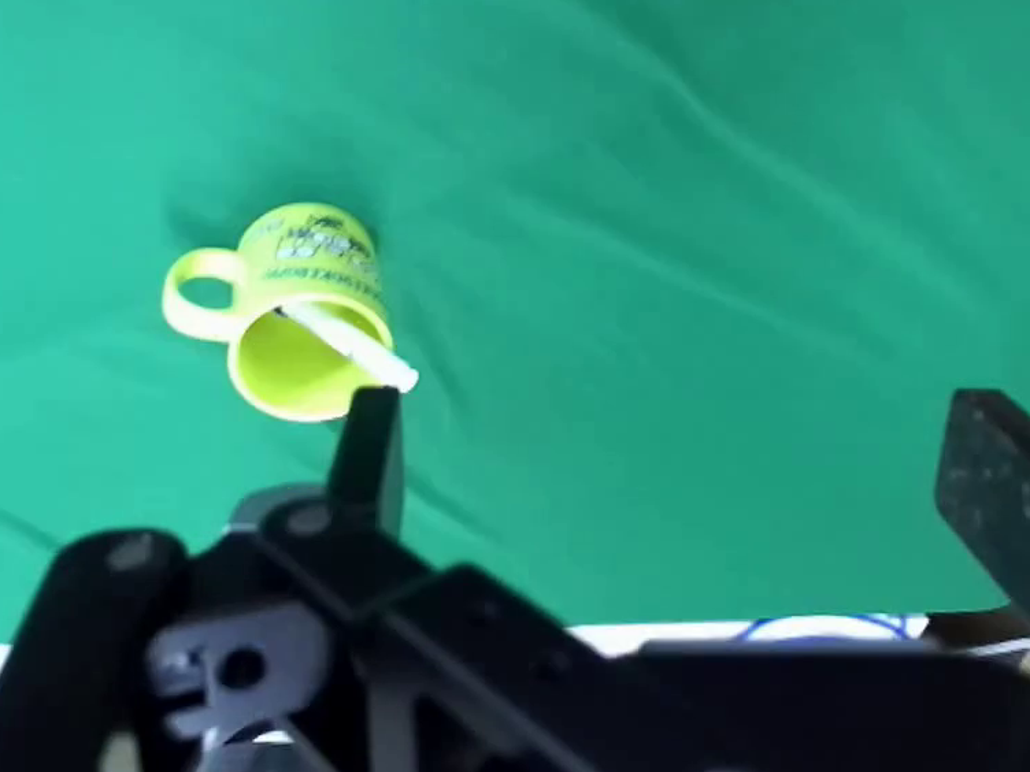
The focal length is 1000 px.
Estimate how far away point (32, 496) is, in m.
0.675
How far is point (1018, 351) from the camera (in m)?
0.769
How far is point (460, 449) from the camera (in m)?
0.717
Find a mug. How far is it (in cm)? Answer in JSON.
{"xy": [299, 262], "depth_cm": 53.7}
